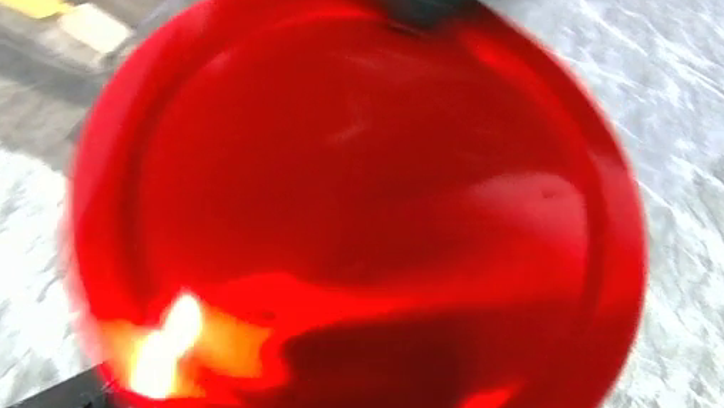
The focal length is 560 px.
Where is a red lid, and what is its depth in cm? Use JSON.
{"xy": [359, 244], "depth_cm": 6.3}
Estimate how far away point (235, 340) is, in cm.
5.6
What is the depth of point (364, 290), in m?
0.061
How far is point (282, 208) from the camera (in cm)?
6.2
